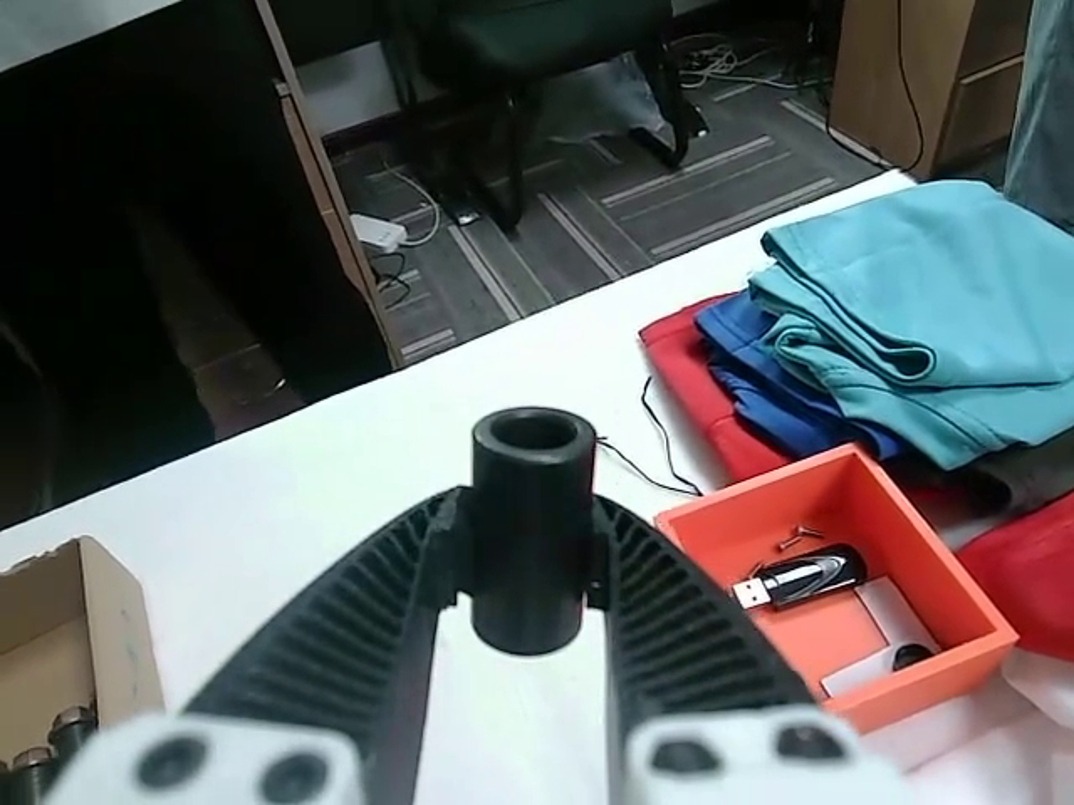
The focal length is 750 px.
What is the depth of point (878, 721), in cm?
30.2
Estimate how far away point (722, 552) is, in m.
0.364
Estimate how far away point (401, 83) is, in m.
2.011
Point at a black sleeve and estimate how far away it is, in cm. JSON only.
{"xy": [532, 503], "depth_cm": 12.1}
